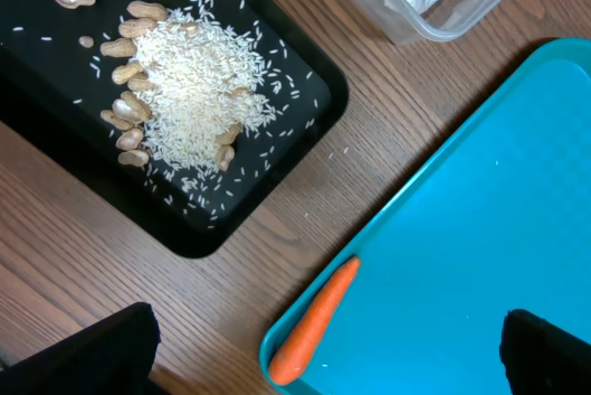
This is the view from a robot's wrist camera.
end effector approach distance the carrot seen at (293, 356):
15.5cm
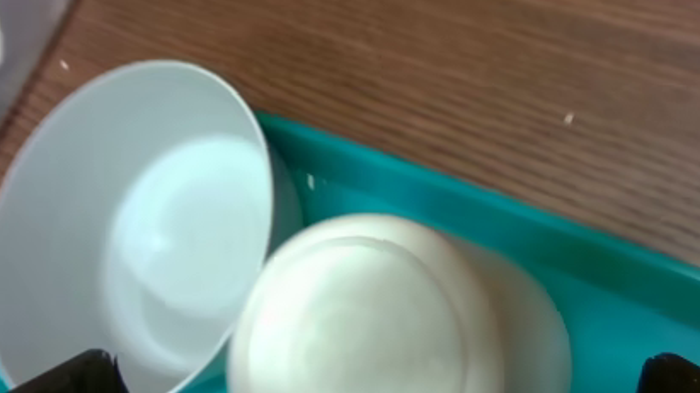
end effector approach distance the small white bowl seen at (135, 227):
12.9cm
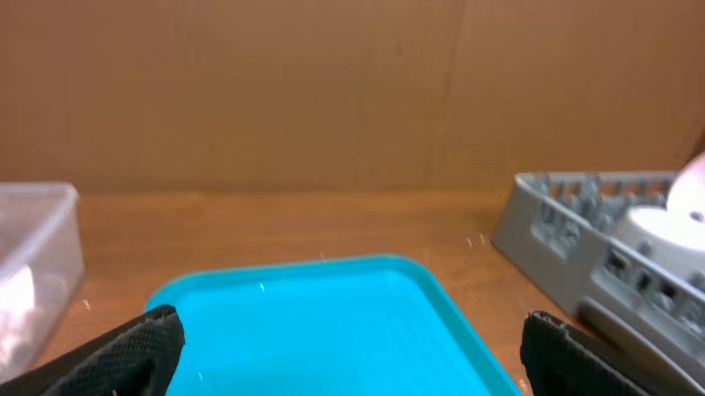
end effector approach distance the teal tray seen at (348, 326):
19.3cm
